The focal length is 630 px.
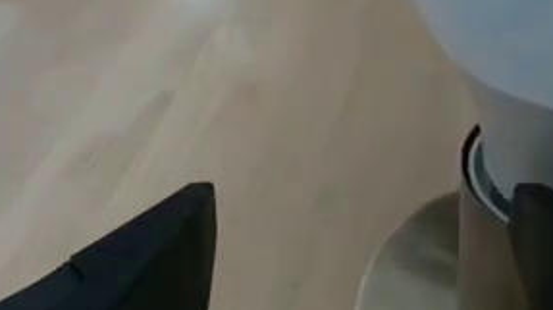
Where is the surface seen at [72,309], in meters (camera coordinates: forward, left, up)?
(0.066, 0.021, -0.016)

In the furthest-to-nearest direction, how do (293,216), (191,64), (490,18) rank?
(191,64)
(293,216)
(490,18)

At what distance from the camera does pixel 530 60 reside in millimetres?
82

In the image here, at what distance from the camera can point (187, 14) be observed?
1.109ft

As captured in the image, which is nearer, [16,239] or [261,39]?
[16,239]

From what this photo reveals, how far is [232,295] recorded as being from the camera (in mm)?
209

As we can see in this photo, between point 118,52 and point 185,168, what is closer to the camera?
point 185,168

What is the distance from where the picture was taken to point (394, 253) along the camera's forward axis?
0.206 metres

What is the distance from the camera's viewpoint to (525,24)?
80mm

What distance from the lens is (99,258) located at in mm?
78

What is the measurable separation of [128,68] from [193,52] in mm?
33

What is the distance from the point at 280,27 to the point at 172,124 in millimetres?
79

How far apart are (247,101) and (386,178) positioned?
0.078 metres

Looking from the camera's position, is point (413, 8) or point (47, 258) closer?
point (47, 258)

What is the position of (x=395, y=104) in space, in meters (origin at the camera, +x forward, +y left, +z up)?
(0.258, -0.050, 0.021)

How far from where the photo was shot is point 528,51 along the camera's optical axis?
0.267 ft

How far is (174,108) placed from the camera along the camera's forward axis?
0.282 meters

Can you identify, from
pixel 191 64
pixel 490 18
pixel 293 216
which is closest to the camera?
pixel 490 18

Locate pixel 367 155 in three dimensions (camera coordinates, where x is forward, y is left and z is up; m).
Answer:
(0.242, -0.035, 0.000)

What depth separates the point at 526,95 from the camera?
3.33 inches

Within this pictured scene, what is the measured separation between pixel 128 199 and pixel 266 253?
6.4 centimetres

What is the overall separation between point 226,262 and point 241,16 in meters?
0.155

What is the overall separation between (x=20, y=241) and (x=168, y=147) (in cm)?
6.6
